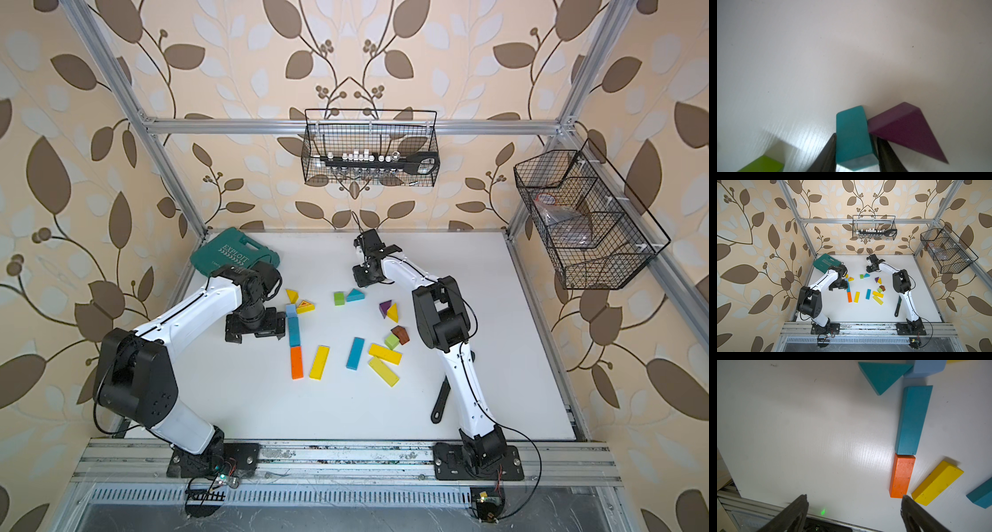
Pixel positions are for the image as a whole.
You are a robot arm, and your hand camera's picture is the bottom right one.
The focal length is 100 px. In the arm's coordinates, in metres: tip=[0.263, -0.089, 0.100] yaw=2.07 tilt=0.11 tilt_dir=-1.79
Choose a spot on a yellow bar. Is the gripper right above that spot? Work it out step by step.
Yellow bar: pixel (937, 482)
Spot straight below the gripper: (858, 454)
Error right in the image ≈ 0.140 m
Error up in the image ≈ -0.039 m
Image right, in the arm's axes = (cos(yaw), sin(yaw)) = (cos(2.07), sin(2.07)) = (-0.479, 0.878)
Image up, in the arm's axes = (-sin(yaw), cos(yaw)) = (-0.878, -0.479)
Move = error right · image right + error up · image up = 0.140 · (-0.479, 0.878) + (-0.039) · (-0.878, -0.479) = (-0.033, 0.142) m
Goal = tip + move = (0.263, -0.089) + (-0.033, 0.142) = (0.230, 0.053) m
Distance to move = √((-0.033)² + 0.142²) = 0.146 m
Lined up (within 0.02 m)? 0.146 ≥ 0.02, so no
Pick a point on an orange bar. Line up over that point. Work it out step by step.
Orange bar: pixel (901, 475)
Spot straight below the gripper: (858, 454)
Error right in the image ≈ 0.078 m
Error up in the image ≈ -0.030 m
Image right, in the arm's axes = (cos(yaw), sin(yaw)) = (cos(2.07), sin(2.07)) = (-0.479, 0.878)
Image up, in the arm's axes = (-sin(yaw), cos(yaw)) = (-0.878, -0.479)
Move = error right · image right + error up · image up = 0.078 · (-0.479, 0.878) + (-0.030) · (-0.878, -0.479) = (-0.011, 0.083) m
Goal = tip + move = (0.263, -0.089) + (-0.011, 0.083) = (0.252, -0.006) m
Distance to move = √((-0.011)² + 0.083²) = 0.084 m
Lined up before moving (within 0.02 m)? 0.084 ≥ 0.02, so no
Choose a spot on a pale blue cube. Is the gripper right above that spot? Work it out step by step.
Pale blue cube: pixel (925, 367)
Spot straight below the gripper: (858, 454)
Error right in the image ≈ 0.068 m
Error up in the image ≈ 0.113 m
Image right, in the arm's axes = (cos(yaw), sin(yaw)) = (cos(2.07), sin(2.07)) = (-0.479, 0.878)
Image up, in the arm's axes = (-sin(yaw), cos(yaw)) = (-0.878, -0.479)
Move = error right · image right + error up · image up = 0.068 · (-0.479, 0.878) + 0.113 · (-0.878, -0.479) = (-0.132, 0.006) m
Goal = tip + move = (0.263, -0.089) + (-0.132, 0.006) = (0.131, -0.083) m
Distance to move = √((-0.132)² + 0.006²) = 0.132 m
Lined up (within 0.02 m)? 0.132 ≥ 0.02, so no
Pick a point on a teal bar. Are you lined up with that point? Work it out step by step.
Teal bar: pixel (911, 419)
Spot straight below the gripper: (858, 454)
Error right in the image ≈ 0.073 m
Error up in the image ≈ 0.063 m
Image right, in the arm's axes = (cos(yaw), sin(yaw)) = (cos(2.07), sin(2.07)) = (-0.479, 0.878)
Image up, in the arm's axes = (-sin(yaw), cos(yaw)) = (-0.878, -0.479)
Move = error right · image right + error up · image up = 0.073 · (-0.479, 0.878) + 0.063 · (-0.878, -0.479) = (-0.090, 0.034) m
Goal = tip + move = (0.263, -0.089) + (-0.090, 0.034) = (0.173, -0.055) m
Distance to move = √((-0.090)² + 0.034²) = 0.096 m
Lined up (within 0.02 m)? 0.096 ≥ 0.02, so no
